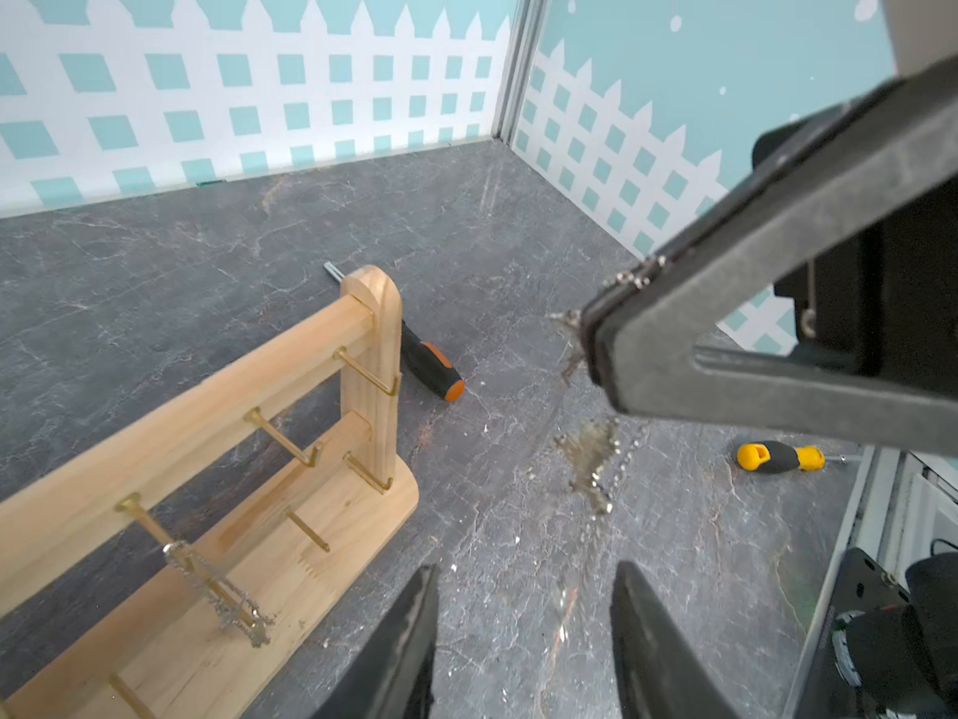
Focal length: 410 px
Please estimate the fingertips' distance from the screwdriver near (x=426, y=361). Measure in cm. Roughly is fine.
approx 29 cm

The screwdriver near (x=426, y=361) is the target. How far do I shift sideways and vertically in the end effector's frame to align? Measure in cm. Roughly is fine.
9 cm left; 8 cm down

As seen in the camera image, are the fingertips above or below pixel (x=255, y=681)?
above

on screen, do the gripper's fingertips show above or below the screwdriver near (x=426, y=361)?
below

